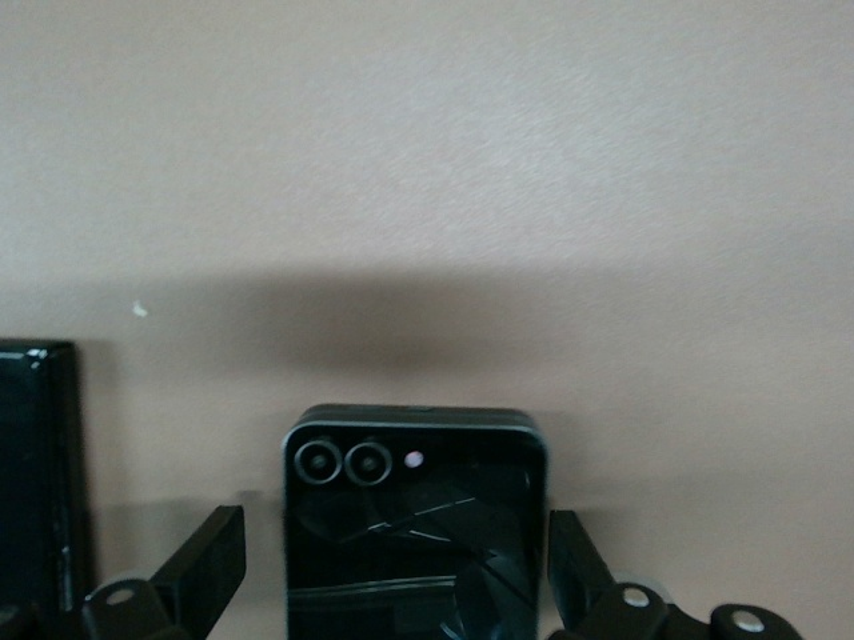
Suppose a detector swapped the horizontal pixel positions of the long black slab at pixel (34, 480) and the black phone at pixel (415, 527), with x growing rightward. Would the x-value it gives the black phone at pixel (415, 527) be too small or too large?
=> too small
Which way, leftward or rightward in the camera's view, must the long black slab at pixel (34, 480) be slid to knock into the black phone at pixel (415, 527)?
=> rightward
